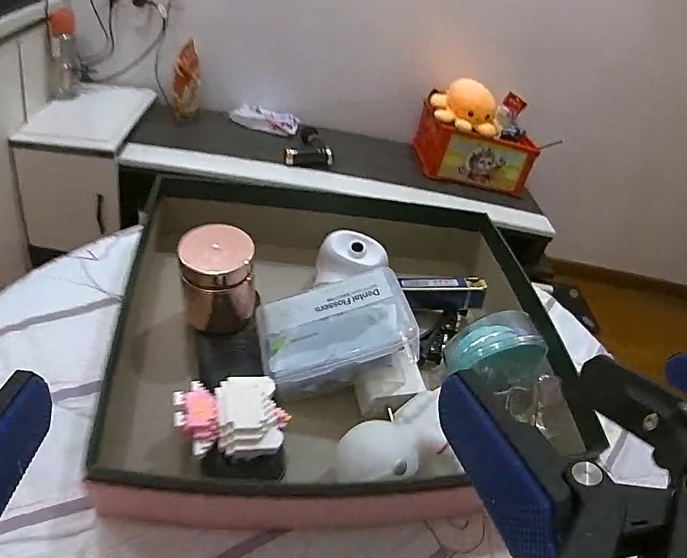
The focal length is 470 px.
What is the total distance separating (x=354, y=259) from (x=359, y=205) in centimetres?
7.6

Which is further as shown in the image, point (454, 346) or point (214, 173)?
point (214, 173)

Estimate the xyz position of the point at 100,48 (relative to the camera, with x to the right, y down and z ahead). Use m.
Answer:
(-0.693, -0.684, 1.127)

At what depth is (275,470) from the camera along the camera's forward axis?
230 mm

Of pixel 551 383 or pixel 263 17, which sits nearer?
pixel 551 383

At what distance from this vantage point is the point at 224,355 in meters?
0.277

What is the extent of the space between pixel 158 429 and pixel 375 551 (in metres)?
0.138

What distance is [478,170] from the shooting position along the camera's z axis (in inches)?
50.48

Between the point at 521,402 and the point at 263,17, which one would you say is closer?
the point at 521,402

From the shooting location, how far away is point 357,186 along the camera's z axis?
114.2 centimetres

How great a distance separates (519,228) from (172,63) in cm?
109.2

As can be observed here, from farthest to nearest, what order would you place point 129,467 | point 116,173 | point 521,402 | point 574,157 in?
1. point 574,157
2. point 116,173
3. point 521,402
4. point 129,467

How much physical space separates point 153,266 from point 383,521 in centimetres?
23.6

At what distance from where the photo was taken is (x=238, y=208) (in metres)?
0.355

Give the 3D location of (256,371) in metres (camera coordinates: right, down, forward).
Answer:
(-0.050, 0.055, 0.271)

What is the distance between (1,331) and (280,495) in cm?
21.3

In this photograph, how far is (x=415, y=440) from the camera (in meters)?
0.231

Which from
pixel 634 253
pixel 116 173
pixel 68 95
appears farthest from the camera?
pixel 634 253

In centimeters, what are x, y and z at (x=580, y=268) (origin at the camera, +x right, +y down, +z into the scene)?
(104.6, -2.4, 186.2)

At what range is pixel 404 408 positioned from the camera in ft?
0.837

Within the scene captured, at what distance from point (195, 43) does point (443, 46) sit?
2.401ft

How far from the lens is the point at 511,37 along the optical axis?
124.2cm

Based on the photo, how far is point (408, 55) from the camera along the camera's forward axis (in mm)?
1265
